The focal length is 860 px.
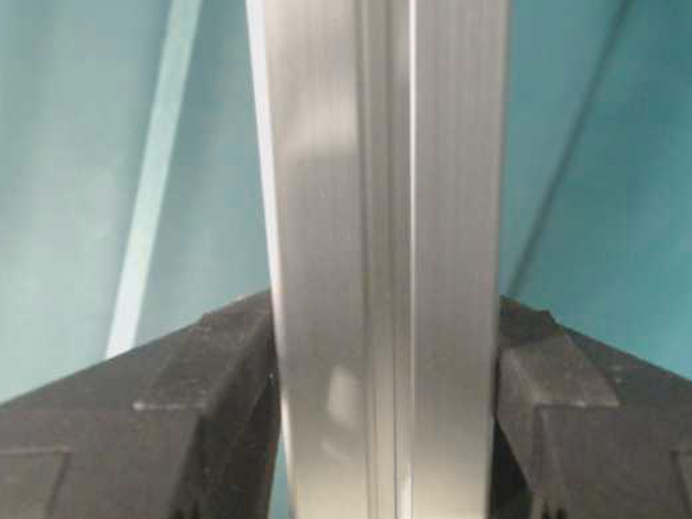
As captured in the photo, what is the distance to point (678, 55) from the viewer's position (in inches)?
15.74

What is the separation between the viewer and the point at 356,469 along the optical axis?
0.120 m

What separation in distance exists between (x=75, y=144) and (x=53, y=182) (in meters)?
0.023

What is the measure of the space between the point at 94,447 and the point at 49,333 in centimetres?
39.3

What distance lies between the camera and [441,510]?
0.395ft

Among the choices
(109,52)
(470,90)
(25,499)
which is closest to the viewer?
(25,499)

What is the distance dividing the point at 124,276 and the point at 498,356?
1.155ft

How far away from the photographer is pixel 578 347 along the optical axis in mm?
107

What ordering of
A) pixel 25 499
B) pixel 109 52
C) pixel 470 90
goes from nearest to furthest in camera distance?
pixel 25 499
pixel 470 90
pixel 109 52

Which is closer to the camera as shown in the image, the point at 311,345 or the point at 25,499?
the point at 25,499

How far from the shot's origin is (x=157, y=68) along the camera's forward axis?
1.310 feet

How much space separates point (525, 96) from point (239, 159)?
0.138 metres

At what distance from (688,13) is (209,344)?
356 mm

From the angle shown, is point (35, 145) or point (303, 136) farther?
point (35, 145)

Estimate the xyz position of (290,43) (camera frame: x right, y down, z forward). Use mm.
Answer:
(-6, -24, 98)

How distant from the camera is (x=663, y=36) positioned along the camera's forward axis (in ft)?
1.303

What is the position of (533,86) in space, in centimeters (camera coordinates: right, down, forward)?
(8.8, -8.1, 40.6)

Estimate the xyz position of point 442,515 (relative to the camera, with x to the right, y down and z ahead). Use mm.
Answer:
(14, 36, 121)

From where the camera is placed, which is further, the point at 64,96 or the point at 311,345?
the point at 64,96

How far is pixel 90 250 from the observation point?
0.432m

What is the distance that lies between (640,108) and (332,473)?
1.109 feet

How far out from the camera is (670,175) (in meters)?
0.422

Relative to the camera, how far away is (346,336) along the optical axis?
112 millimetres
